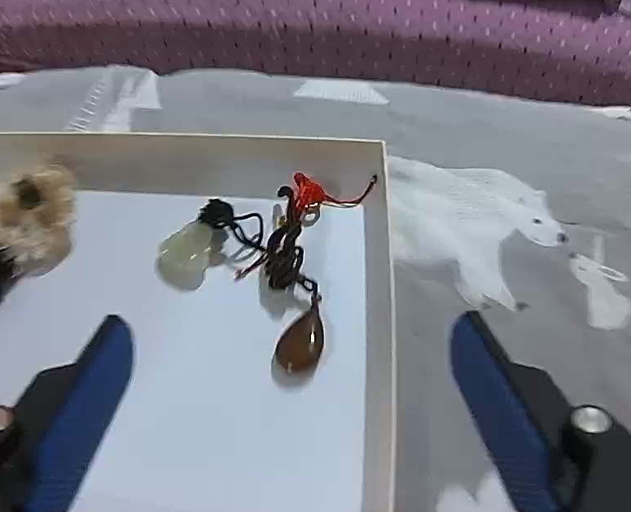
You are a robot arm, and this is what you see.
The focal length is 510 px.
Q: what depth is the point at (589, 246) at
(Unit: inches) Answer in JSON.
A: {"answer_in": 11.8}
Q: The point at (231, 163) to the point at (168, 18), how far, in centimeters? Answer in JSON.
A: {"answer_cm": 76.5}
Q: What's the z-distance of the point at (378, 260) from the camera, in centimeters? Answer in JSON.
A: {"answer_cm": 28.5}
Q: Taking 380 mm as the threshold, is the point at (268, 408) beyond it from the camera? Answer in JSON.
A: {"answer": false}
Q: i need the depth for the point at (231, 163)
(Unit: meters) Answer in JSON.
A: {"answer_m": 0.312}
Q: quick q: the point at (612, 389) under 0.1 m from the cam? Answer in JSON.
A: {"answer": false}
